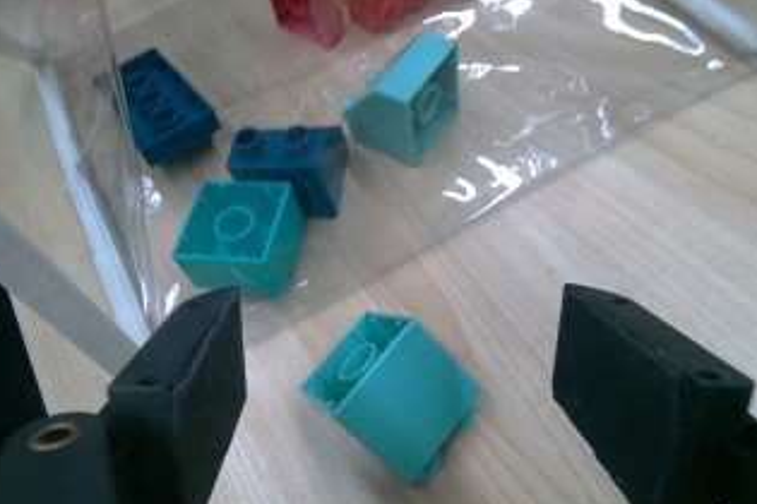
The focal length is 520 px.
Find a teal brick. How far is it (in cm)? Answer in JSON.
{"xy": [239, 236], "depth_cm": 16.2}
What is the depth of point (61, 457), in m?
0.061
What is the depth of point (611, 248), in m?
0.163
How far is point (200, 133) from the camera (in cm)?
19.7
